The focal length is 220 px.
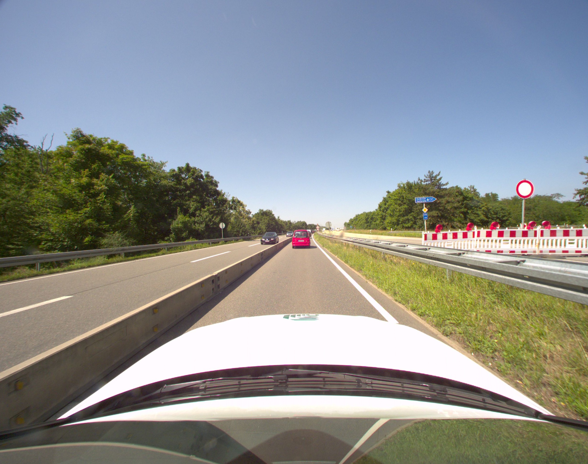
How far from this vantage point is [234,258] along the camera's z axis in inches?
502

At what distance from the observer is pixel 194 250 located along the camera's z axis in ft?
64.2

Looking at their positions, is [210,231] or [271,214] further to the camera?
[271,214]

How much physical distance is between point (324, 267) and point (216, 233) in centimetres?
2828

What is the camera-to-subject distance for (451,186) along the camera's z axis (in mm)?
47135

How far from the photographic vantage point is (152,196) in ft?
114

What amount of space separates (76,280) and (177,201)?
26.4 meters

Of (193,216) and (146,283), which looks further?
(193,216)

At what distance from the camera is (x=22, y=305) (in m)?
4.78

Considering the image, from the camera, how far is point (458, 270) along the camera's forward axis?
4.15 meters

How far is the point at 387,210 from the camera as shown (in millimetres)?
57799

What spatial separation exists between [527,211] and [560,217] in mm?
14653

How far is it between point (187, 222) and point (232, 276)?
2497 centimetres

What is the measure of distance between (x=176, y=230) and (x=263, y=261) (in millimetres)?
21395

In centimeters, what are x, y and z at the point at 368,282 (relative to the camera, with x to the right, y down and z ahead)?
(204, 148, 640)

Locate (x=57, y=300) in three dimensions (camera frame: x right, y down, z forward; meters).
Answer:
(-5.61, 1.61, 5.13)

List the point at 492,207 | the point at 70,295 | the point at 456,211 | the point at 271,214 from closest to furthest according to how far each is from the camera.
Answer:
the point at 70,295 → the point at 456,211 → the point at 492,207 → the point at 271,214

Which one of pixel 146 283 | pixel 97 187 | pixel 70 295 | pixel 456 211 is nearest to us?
pixel 70 295

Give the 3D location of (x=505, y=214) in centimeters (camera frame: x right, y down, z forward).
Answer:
(5260, -402, 5594)

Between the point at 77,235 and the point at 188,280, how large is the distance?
14.0 meters

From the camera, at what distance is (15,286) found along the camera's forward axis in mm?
6681

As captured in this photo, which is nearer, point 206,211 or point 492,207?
point 206,211

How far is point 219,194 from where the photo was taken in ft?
123
